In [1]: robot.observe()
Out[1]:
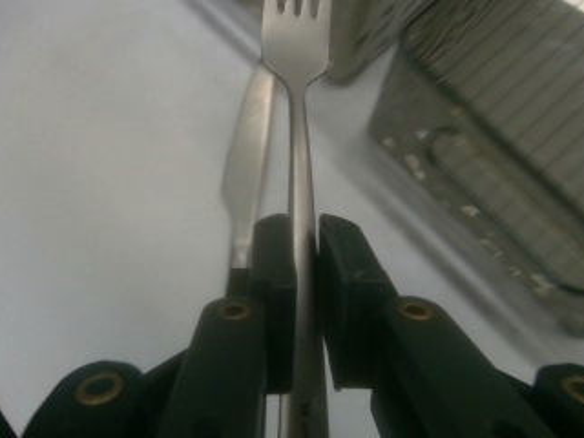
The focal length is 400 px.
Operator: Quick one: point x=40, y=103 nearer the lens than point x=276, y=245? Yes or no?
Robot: No
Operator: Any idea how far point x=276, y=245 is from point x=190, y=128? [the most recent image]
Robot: 6.4 inches
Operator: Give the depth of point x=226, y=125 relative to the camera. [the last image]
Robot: 8.8 inches
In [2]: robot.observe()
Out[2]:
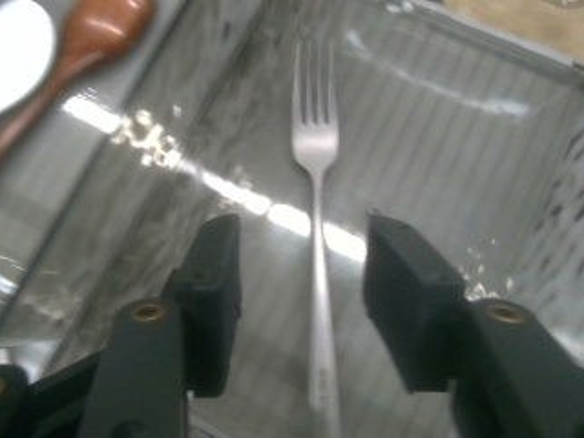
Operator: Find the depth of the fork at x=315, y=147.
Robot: 8.2 inches
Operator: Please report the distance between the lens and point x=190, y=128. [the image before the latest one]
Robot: 8.8 inches
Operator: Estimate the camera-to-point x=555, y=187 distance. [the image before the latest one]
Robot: 8.2 inches
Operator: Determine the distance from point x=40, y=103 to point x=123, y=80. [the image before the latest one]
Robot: 2.1 inches
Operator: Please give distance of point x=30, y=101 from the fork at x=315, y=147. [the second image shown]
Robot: 6.1 inches
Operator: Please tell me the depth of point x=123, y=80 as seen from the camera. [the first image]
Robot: 9.1 inches
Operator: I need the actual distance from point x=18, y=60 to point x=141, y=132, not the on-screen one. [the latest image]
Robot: 4.4 inches
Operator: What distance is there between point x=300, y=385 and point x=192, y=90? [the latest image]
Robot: 5.8 inches
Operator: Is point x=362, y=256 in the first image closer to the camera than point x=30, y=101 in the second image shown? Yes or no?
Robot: Yes
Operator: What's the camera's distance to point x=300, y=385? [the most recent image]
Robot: 7.5 inches
